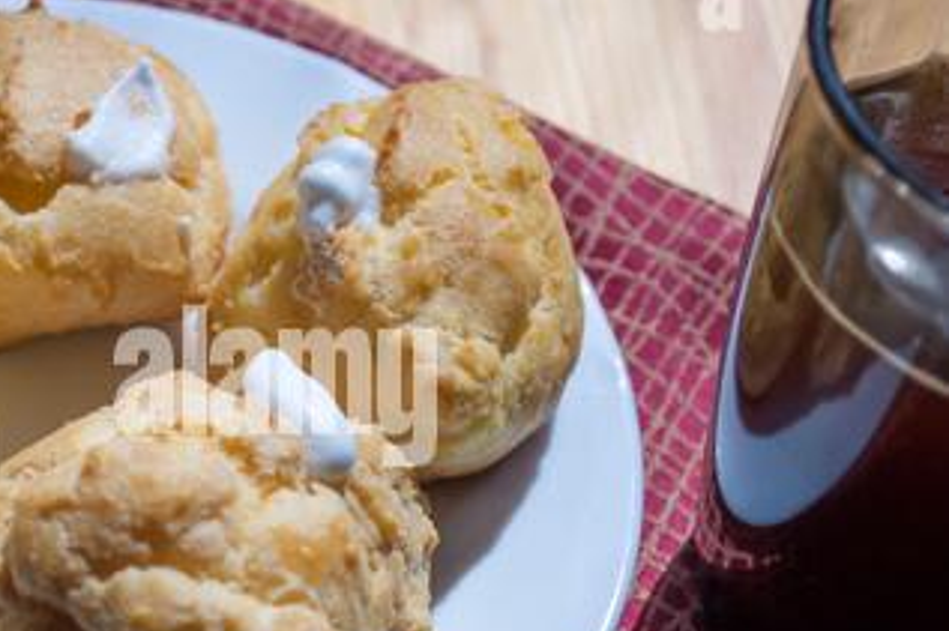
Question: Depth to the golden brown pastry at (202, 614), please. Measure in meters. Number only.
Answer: 0.331

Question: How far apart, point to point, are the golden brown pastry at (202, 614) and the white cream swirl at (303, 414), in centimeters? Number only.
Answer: 3.9

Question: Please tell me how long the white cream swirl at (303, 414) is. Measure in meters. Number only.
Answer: 0.021

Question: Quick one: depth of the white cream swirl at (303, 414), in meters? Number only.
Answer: 0.355

